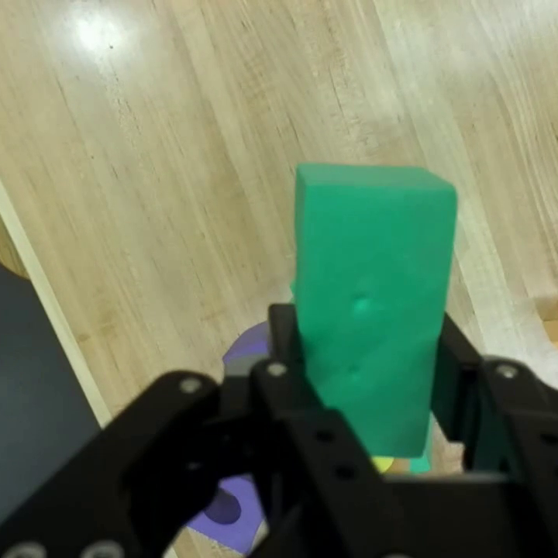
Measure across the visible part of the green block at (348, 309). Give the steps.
Actual span ~ 3.7 cm
Edges: (297, 308), (443, 313)
Apparent span = sqrt((443 - 297)**2 + (313 - 308)**2) = 146 px
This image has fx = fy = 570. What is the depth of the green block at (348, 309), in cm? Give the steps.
Distance = focal length * actual span / apparent span = 570 * 3.7 / 146 = 14.4 cm
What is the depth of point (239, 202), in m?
0.443
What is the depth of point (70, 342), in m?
0.537
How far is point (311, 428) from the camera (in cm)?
9.6
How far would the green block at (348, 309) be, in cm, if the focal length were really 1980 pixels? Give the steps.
Distance = focal length * actual span / apparent span = 1980 * 3.7 / 146 = 50.2 cm
